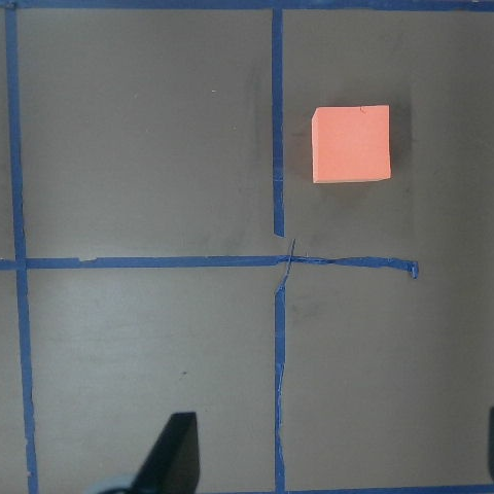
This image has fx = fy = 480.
Q: Before grasping the orange block, does the gripper need to go left? Format: JSON
A: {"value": false}
Q: What distance along the pointing axis separates the jaws from the orange block? Give it in millimetres. Format: JSON
A: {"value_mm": 252}
